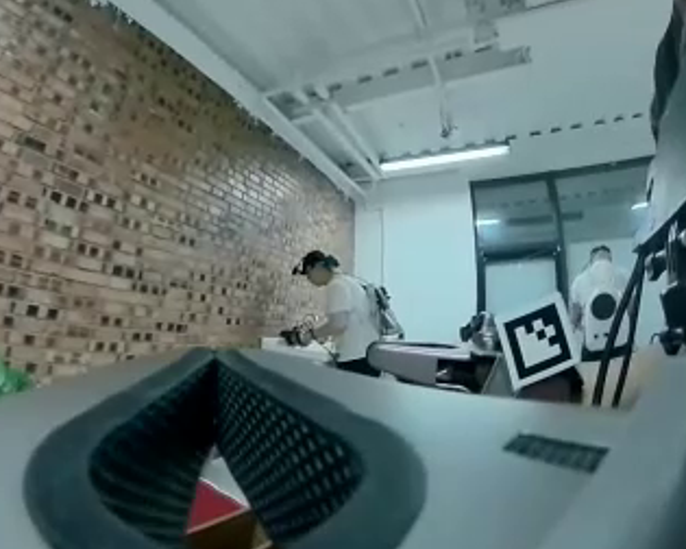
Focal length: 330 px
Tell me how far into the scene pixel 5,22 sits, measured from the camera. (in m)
That's 0.64 metres.
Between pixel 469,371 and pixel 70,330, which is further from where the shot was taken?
Pixel 70,330 is more distant.
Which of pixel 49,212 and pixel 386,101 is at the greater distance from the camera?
Farther: pixel 386,101
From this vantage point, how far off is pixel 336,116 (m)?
It's 3.27 metres away.
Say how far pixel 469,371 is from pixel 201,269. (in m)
Approximately 1.96 metres.
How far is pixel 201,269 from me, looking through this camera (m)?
That's 2.02 metres.
